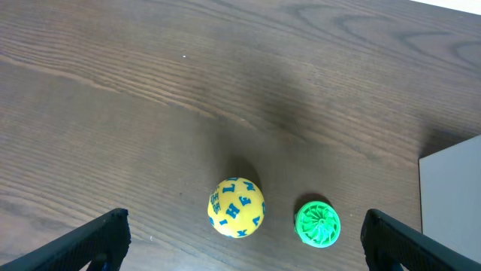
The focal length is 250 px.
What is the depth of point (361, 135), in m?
0.357
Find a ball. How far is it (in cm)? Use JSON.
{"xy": [236, 208], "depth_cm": 25.1}
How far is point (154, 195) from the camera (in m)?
0.315
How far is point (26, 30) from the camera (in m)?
0.410
